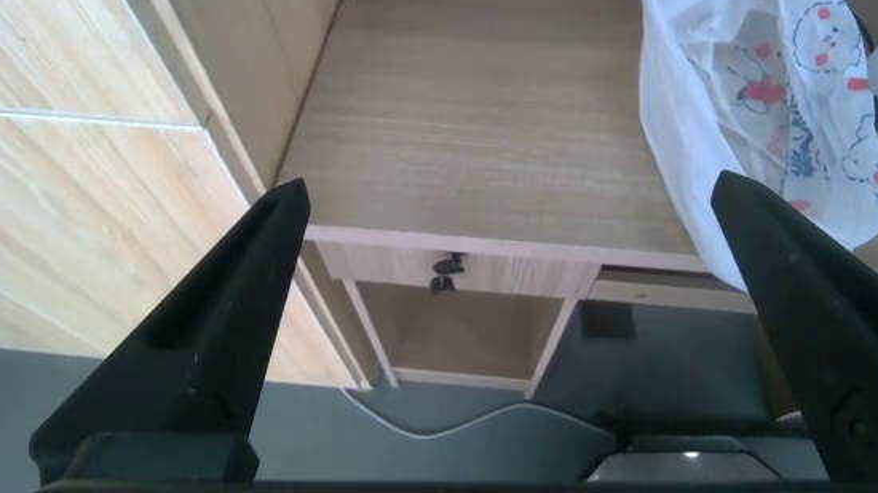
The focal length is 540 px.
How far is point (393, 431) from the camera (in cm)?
103.9
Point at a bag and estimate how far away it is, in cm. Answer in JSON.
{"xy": [763, 78], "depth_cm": 56.3}
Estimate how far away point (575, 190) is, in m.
0.490
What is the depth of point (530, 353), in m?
0.980
